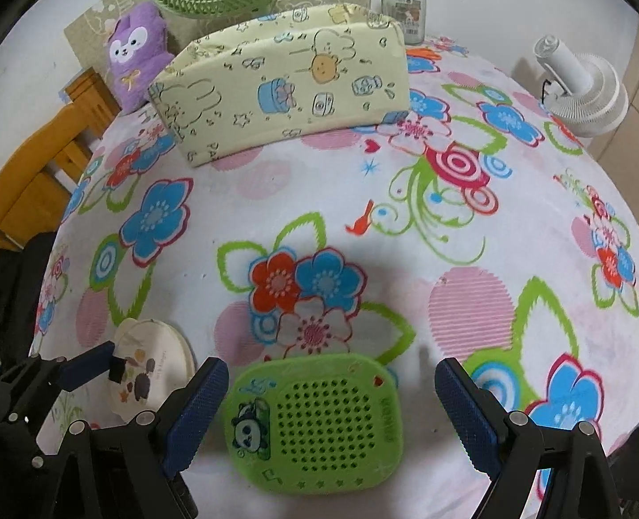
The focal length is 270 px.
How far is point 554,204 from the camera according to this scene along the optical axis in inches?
6.40

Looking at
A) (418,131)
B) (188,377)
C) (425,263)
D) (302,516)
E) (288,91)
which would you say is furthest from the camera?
(418,131)

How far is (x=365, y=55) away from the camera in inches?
6.19

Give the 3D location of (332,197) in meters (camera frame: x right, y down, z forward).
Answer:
(0.009, -0.043, 0.187)

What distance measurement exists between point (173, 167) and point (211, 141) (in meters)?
0.065

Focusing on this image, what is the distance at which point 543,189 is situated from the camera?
0.561 feet

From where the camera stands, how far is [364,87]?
0.601ft

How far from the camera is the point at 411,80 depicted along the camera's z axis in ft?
0.885

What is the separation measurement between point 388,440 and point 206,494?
0.112 m

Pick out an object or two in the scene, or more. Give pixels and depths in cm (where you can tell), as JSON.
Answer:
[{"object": "pale yellow patterned cushion", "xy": [284, 89], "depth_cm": 17.7}, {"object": "green perforated panda lid", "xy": [318, 422], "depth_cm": 11.5}, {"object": "white fan", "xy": [585, 93]}, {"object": "glass jar", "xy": [405, 9]}]

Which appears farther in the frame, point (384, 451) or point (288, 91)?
point (288, 91)

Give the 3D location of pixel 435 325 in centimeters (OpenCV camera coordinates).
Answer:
(6.3, 3.5, 13.6)

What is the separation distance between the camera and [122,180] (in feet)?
0.847

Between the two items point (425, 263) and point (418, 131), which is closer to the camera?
point (425, 263)

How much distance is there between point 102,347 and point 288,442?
13.9 centimetres

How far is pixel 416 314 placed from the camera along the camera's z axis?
0.462ft

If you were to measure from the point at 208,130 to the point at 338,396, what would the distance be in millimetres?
217

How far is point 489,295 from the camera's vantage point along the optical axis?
13.9 centimetres
